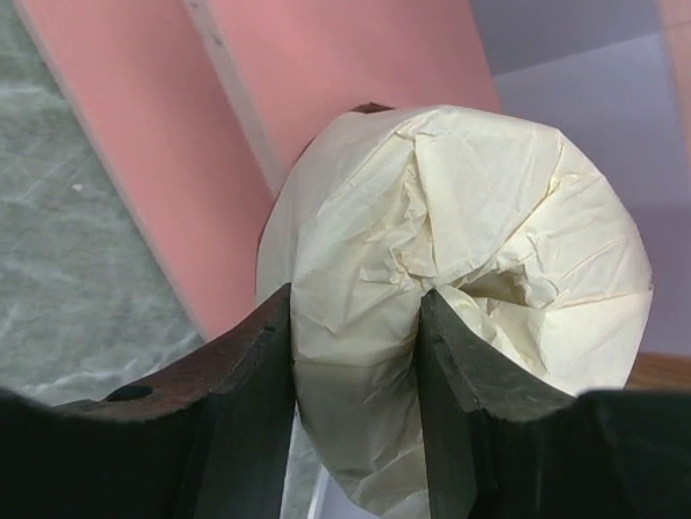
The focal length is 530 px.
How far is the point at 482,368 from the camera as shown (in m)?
0.086

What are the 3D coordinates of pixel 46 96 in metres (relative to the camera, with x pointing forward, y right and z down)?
(0.340, -0.189, -0.103)

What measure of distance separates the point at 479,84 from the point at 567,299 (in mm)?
214

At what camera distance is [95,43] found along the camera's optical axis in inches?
13.01

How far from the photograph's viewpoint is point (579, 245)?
5.97 inches

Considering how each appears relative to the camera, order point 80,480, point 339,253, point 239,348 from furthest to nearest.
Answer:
point 339,253 > point 239,348 > point 80,480

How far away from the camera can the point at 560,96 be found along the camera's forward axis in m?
0.476

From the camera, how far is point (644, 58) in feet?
1.386

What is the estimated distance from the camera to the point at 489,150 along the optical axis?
5.60 inches

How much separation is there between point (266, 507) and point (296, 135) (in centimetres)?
16.0

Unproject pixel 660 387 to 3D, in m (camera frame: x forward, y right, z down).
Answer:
(0.254, 0.155, 0.063)

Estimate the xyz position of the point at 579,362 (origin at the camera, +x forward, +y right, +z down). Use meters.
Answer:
(0.150, 0.067, 0.030)

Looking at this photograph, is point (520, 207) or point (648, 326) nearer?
point (520, 207)

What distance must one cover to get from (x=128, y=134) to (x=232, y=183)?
78 mm

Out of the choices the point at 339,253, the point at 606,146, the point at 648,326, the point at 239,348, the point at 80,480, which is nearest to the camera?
the point at 80,480

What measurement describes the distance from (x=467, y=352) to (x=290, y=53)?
0.175 metres

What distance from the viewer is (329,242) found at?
13.0cm

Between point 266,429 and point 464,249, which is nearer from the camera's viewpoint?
point 266,429

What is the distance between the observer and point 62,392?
0.350 m

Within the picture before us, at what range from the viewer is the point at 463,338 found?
0.101m

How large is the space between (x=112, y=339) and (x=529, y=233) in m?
0.311

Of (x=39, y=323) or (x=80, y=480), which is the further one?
(x=39, y=323)

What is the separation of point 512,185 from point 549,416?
4.44 inches
